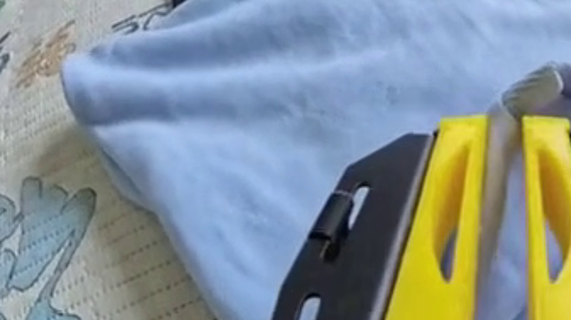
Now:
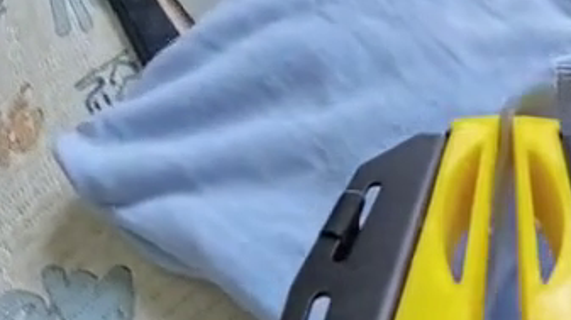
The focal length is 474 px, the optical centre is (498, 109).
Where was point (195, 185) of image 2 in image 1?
[172, 115]
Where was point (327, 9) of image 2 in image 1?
out of view
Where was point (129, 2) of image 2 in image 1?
out of view
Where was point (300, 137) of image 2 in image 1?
[288, 85]
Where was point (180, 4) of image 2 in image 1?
out of view
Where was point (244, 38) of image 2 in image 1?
out of view
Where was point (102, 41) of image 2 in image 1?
out of view
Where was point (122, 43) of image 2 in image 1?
out of view
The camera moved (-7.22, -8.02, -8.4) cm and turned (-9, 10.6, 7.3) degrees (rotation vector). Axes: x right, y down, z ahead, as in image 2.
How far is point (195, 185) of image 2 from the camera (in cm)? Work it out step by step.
In image 1: (172, 115)
Lens distortion: too large to triangulate
Depth ≈ 40.1 cm
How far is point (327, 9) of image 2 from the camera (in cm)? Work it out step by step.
In image 1: out of view, so can't triangulate
Depth ≈ 51.5 cm
